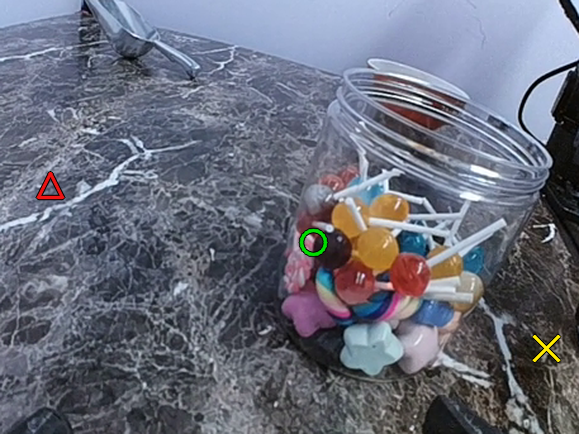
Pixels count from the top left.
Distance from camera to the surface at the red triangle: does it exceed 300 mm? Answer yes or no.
no

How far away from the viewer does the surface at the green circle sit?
157 mm

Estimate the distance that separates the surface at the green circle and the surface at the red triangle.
152 mm

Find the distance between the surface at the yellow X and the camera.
205 mm

